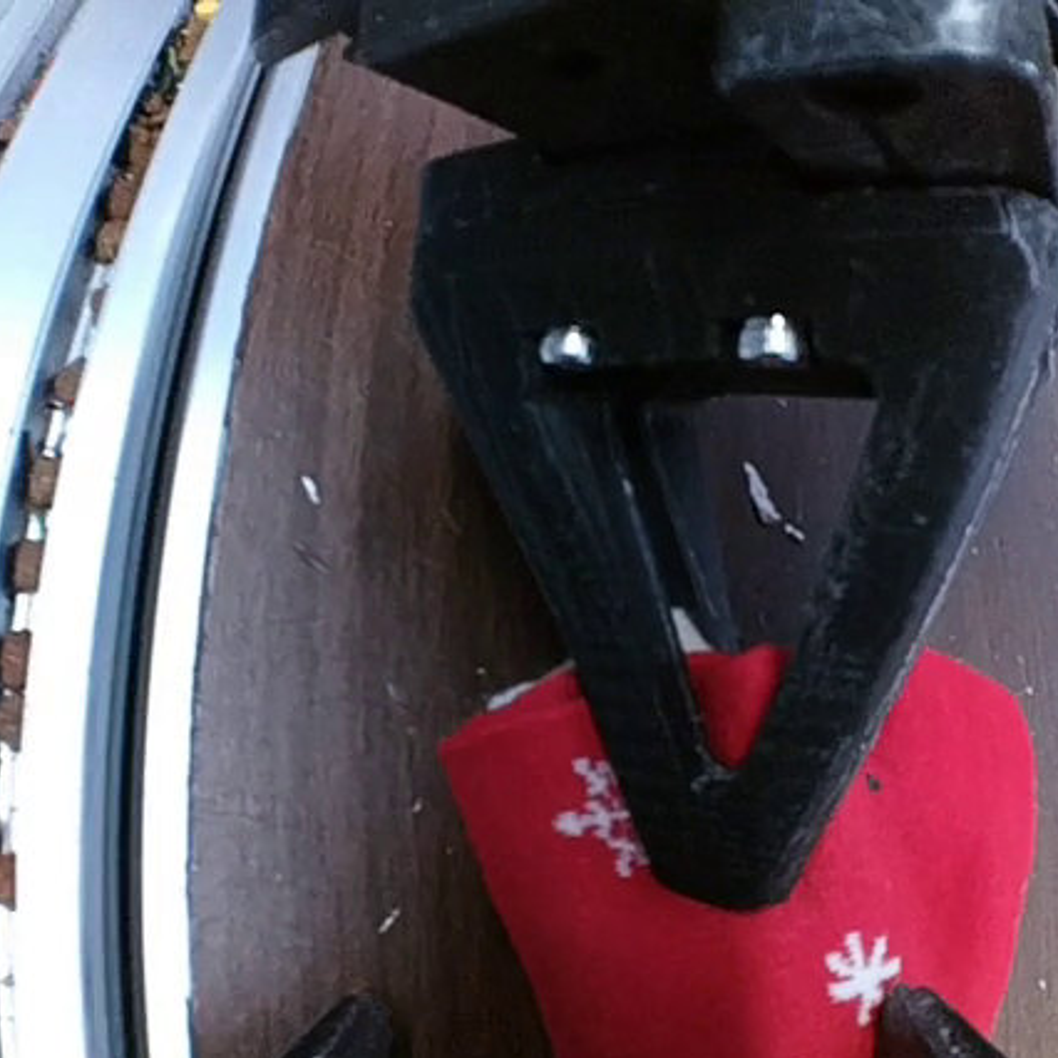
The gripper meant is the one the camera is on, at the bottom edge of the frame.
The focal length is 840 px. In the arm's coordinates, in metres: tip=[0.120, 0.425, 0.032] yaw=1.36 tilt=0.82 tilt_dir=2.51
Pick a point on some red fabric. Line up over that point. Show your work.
Red fabric: pixel (714, 1031)
Going straight down, the gripper lands at: (635, 1043)
Gap right in the image: about 0.005 m
Gap up in the image: about 0.002 m
Image right, in the arm's axes = (cos(yaw), sin(yaw)) = (cos(1.36), sin(1.36)) = (0.209, 0.978)
Image up, in the arm's axes = (-sin(yaw), cos(yaw)) = (-0.978, 0.209)
Move = gap right * image right + gap up * image up = 0.005 * (0.209, 0.978) + 0.002 * (-0.978, 0.209) = (-0.001, 0.005) m
Goal = tip + move = (0.120, 0.425) + (-0.001, 0.005) = (0.119, 0.430) m
Distance to move = sqrt((-0.001)^2 + 0.005^2) = 0.005 m
Lined up before the move (within 0.02 m)? 0.005 < 0.02, so yes
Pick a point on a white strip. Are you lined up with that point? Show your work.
White strip: pixel (199, 448)
Going straight down, the gripper lands at: (635, 1043)
Gap right in the image: about -0.060 m
Gap up in the image: about 0.081 m
Image right, in the arm's axes = (cos(yaw), sin(yaw)) = (cos(1.36), sin(1.36)) = (0.209, 0.978)
Image up, in the arm's axes = (-sin(yaw), cos(yaw)) = (-0.978, 0.209)
Move = gap right * image right + gap up * image up = -0.060 * (0.209, 0.978) + 0.081 * (-0.978, 0.209) = (-0.092, -0.042) m
Goal = tip + move = (0.120, 0.425) + (-0.092, -0.042) = (0.028, 0.383) m
Distance to move = sqrt((-0.092)^2 + (-0.042)^2) = 0.101 m
Lined up (within 0.02 m)? 0.101 >= 0.02, so no
